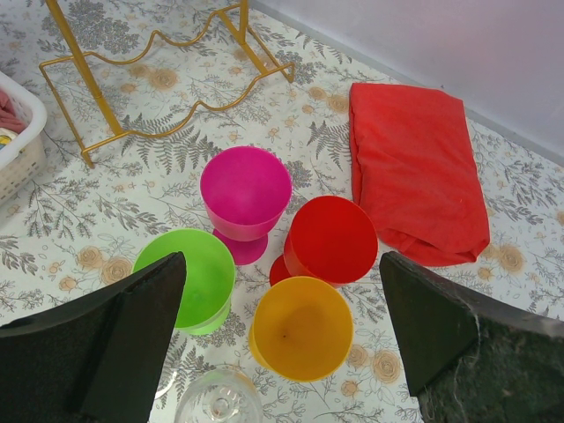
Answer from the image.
> If this image were projected onto a see-through screen, is the red cloth at (416, 184) on the right or left for viewers on the projector's side?
[1] left
[2] right
2
> Which word, right or left, makes 'the pink cup is not to the ___ of the gripper' false from the camera's view?
[1] left
[2] right
1
